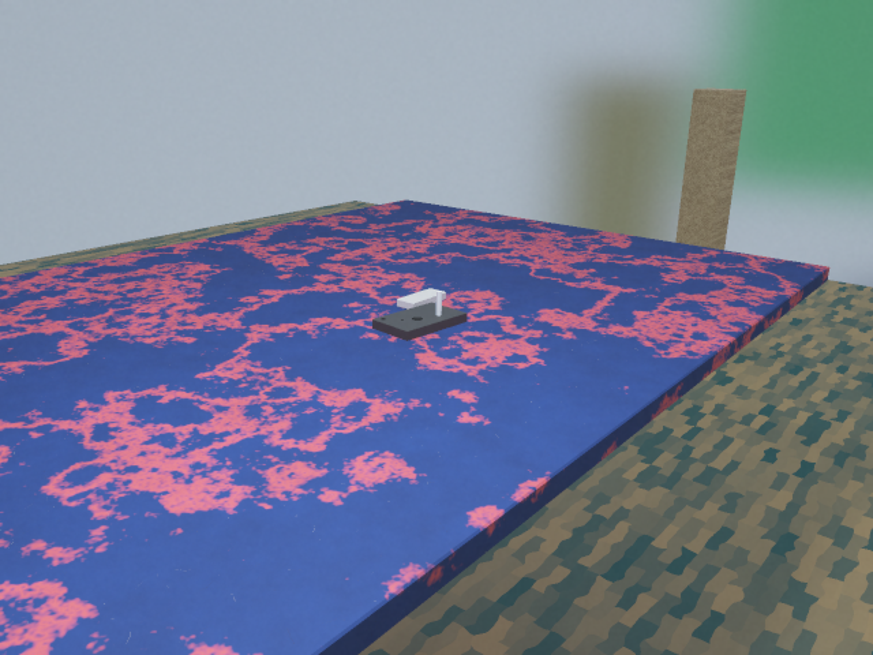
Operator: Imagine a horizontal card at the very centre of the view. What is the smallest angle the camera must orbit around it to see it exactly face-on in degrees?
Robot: 71
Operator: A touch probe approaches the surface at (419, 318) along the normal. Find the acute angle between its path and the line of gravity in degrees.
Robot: 0
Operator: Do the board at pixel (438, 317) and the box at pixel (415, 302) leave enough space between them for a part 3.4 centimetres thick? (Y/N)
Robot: N
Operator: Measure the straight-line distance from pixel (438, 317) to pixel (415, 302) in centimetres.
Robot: 8.6
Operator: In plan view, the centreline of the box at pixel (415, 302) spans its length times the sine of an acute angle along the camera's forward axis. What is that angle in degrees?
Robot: 51
